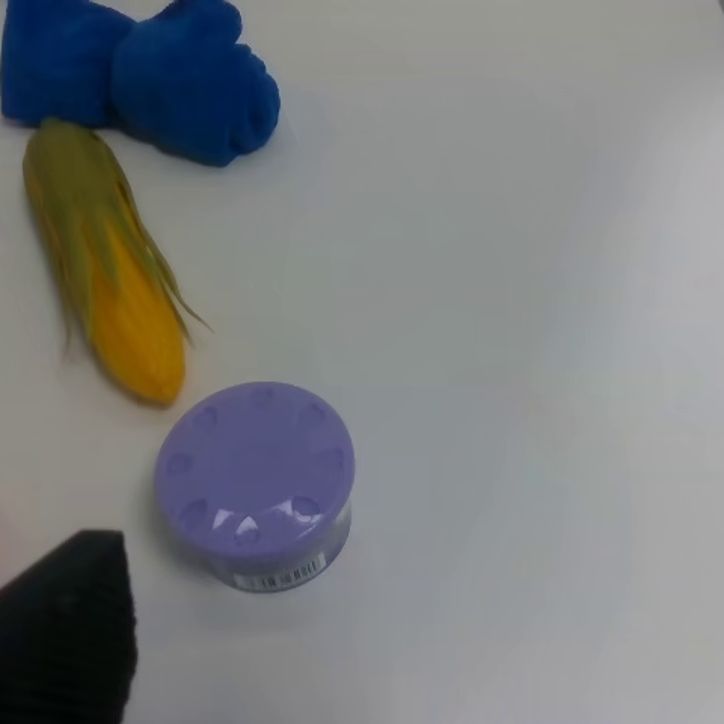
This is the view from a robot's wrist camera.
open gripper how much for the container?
About 3.0 inches, judging by the image.
